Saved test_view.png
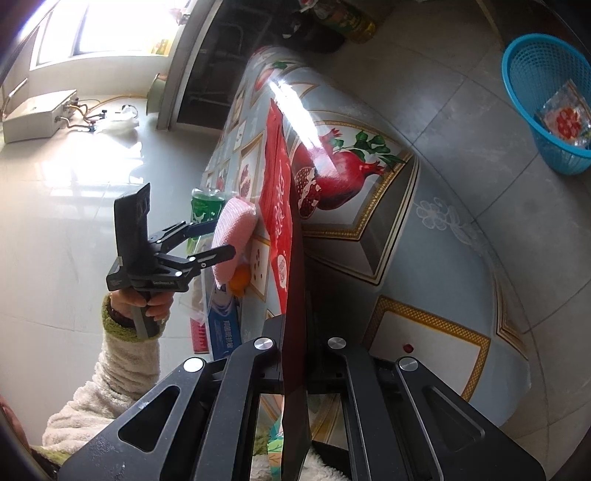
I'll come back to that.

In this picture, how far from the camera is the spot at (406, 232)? Around 4.4 inches.
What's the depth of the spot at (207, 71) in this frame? The spot at (207, 71) sits about 44.0 inches away.
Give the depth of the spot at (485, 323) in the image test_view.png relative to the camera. About 3.2 inches from the camera.
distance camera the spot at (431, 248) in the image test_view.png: 4.1 inches.
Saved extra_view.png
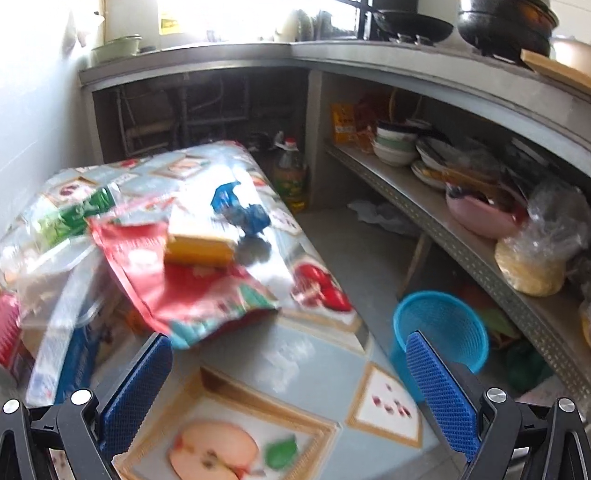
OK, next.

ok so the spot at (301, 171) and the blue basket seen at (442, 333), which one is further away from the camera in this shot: The spot at (301, 171) is further away.
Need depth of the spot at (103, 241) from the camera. Approximately 10.6 inches.
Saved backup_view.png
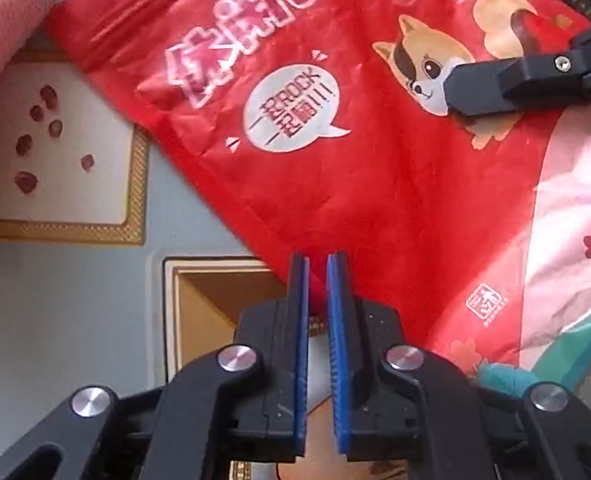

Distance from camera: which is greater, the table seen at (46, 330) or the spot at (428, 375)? The table seen at (46, 330) sits farther back.
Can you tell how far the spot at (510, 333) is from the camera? The camera is 4.6 inches from the spot at (510, 333).
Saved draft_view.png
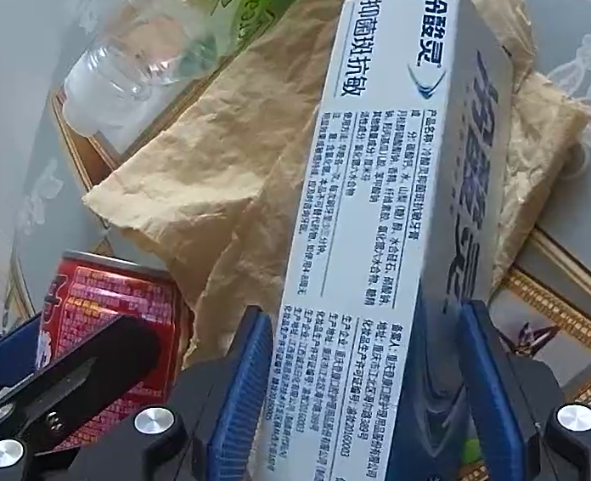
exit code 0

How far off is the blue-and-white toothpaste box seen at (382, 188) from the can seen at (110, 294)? approx 3.8 inches
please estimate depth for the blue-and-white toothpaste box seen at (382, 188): Close to 4.1 inches.
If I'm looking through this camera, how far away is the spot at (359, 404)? Its depth is about 3.9 inches.
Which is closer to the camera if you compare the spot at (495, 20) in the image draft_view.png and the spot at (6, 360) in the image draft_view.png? That would be the spot at (495, 20) in the image draft_view.png.
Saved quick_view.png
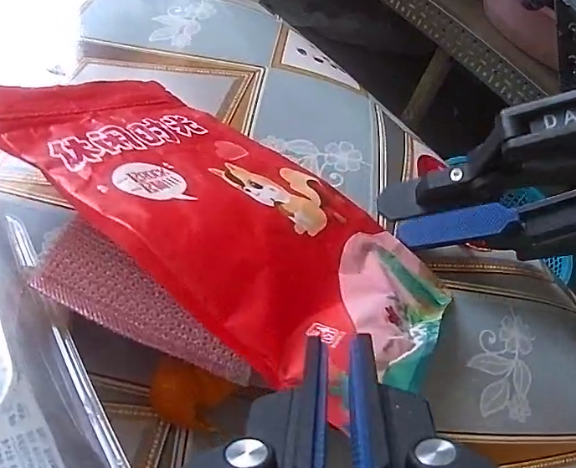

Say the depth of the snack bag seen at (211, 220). 7.0 inches or so.
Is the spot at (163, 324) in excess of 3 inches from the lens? yes
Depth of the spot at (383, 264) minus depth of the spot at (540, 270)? My estimate is -2.2 inches.
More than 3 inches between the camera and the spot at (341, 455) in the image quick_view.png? yes
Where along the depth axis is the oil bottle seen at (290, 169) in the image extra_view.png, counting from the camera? Looks like 48.8 inches.
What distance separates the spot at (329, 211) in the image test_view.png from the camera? It's about 5.8 inches away.
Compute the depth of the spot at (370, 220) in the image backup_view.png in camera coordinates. It's roughly 5.1 inches from the lens.
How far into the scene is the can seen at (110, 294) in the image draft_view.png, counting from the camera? Roughly 6.2 inches.
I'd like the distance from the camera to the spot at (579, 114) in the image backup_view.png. Roughly 4.8 inches from the viewpoint.
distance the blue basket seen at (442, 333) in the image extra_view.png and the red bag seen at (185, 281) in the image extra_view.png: 27.7 inches
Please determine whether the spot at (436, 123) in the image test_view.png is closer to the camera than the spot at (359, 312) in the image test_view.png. no
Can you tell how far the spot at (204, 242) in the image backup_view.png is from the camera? Somewhere near 5.1 inches.
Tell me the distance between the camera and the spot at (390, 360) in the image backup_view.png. Its depth is about 3.1 inches.
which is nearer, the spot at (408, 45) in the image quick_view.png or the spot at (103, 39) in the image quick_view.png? The spot at (103, 39) in the image quick_view.png sits closer.
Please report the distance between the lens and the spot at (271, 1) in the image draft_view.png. Estimated at 7.8 inches.
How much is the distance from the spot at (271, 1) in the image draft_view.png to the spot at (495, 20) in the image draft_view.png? Close to 3.9 inches.
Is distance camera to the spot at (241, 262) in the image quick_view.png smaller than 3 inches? no
